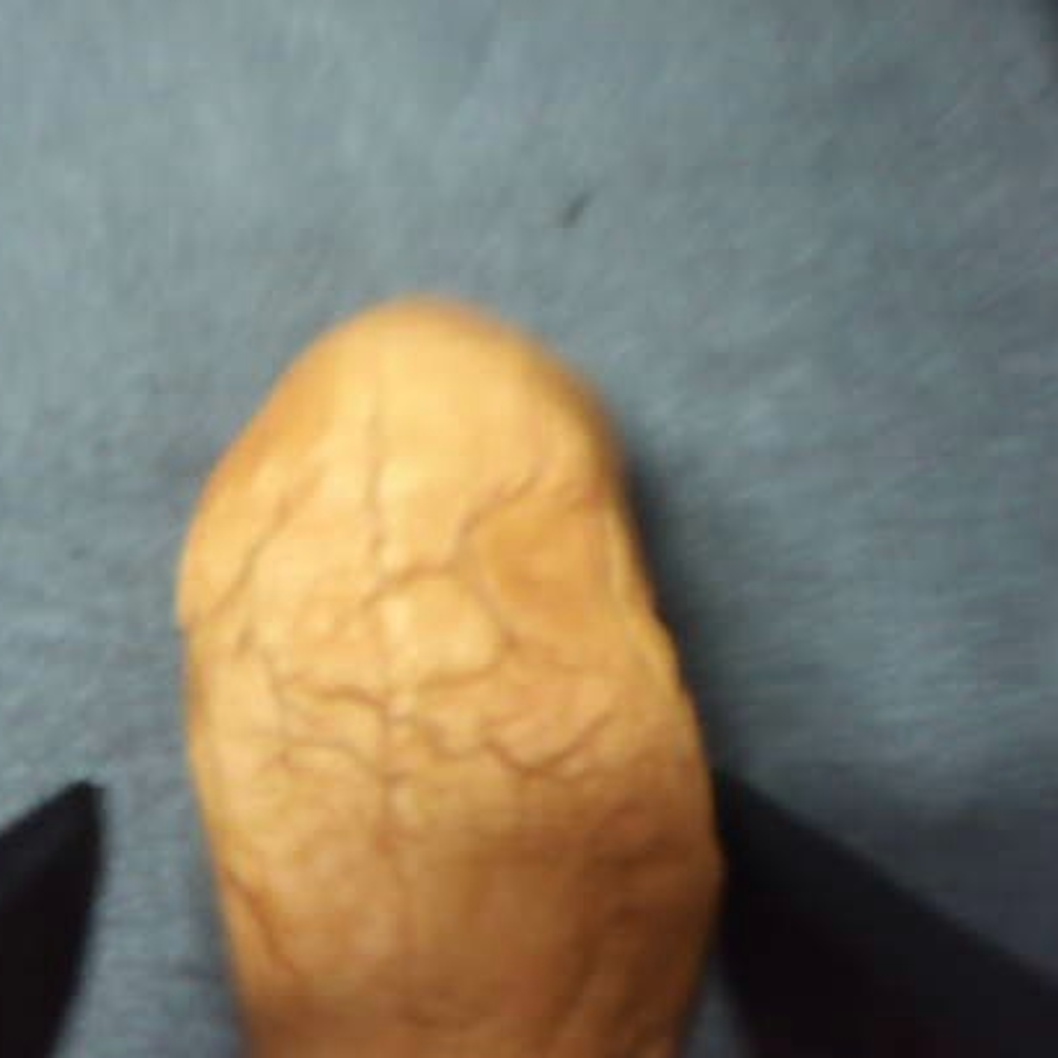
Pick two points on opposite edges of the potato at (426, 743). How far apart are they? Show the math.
Actual size ≈ 4.7 cm
Endpoints: (199, 789), (684, 692)
Size in pixels = √((684 - 199)² + (789 - 692)²) = 495 px
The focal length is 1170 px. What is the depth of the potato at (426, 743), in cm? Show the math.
Depth = focal length × actual size / size in pixels = 1170 × 4.7 / 495 = 11.1 cm
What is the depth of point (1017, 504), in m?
0.157
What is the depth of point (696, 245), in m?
0.164
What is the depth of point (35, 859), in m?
0.103
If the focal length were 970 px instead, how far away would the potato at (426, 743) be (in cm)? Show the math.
Depth = focal length × actual size / size in pixels = 970 × 4.7 / 495 = 9.2 cm
